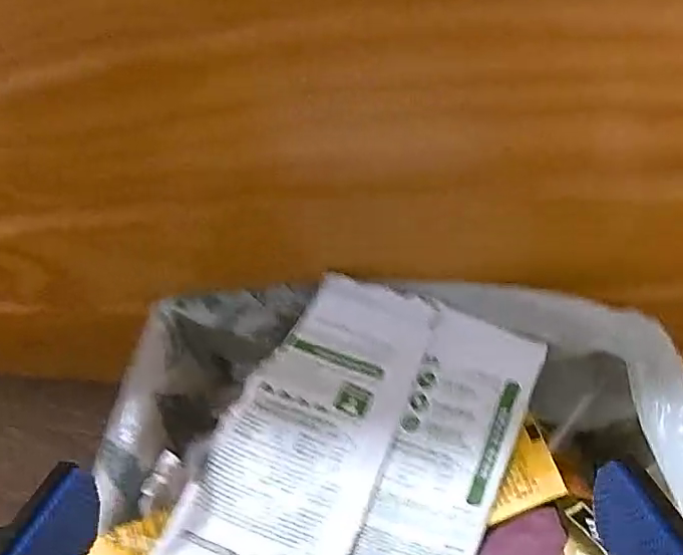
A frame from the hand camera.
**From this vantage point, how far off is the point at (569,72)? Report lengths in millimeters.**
Depth: 163 millimetres.

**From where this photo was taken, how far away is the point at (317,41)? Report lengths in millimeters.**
It's about 166 millimetres away.

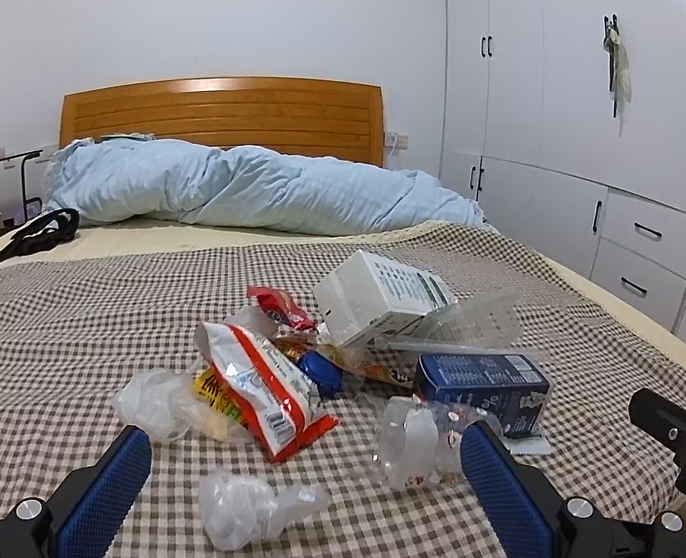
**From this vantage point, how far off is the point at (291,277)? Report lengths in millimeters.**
Depth: 687 millimetres.

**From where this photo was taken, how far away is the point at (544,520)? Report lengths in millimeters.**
It's about 62 millimetres away.

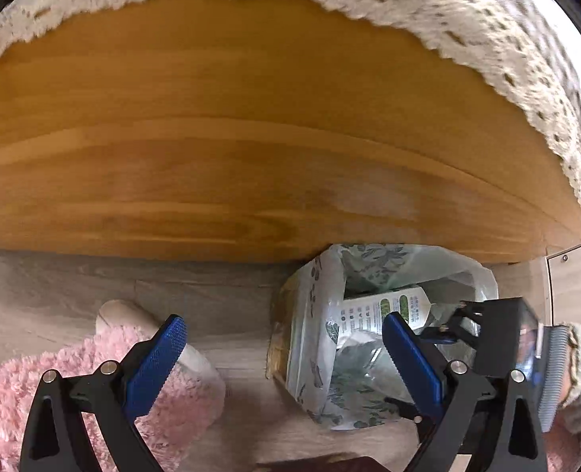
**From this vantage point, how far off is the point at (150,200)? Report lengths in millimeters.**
Depth: 145 millimetres.

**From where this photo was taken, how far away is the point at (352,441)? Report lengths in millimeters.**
It's about 356 millimetres away.

